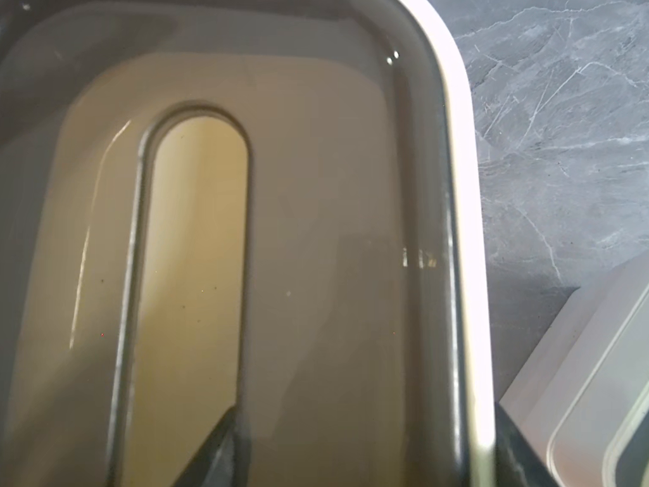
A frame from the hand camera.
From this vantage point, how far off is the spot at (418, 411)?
Approximately 3.3 inches.
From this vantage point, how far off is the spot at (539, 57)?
Approximately 19.5 inches.
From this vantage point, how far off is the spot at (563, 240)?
Approximately 17.2 inches.
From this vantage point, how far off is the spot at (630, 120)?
Approximately 18.0 inches.
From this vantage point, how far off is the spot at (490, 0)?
Approximately 20.7 inches.
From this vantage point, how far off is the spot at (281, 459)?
Approximately 3.5 inches.
